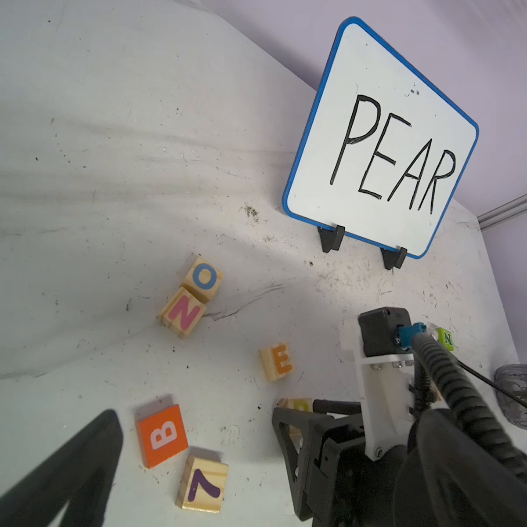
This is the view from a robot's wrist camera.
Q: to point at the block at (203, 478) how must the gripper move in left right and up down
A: 52 millimetres to the left / 145 millimetres down.
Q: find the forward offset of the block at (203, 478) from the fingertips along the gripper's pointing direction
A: 64 millimetres.
